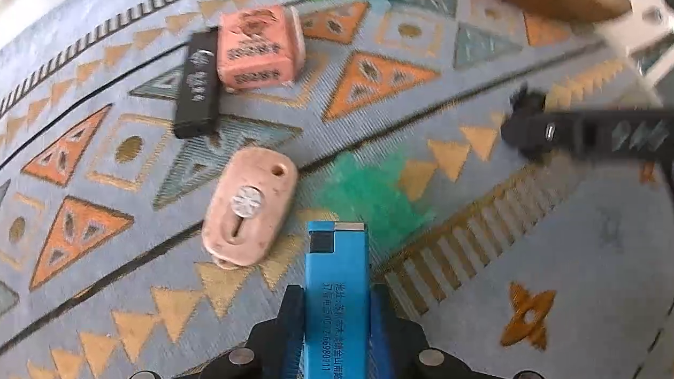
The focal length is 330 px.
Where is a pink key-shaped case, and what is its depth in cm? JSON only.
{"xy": [253, 194], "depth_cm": 14.1}
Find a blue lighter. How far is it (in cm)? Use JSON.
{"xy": [336, 260], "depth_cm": 11.7}
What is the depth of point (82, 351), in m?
0.12
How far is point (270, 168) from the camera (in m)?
0.15
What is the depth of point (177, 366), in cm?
12.3
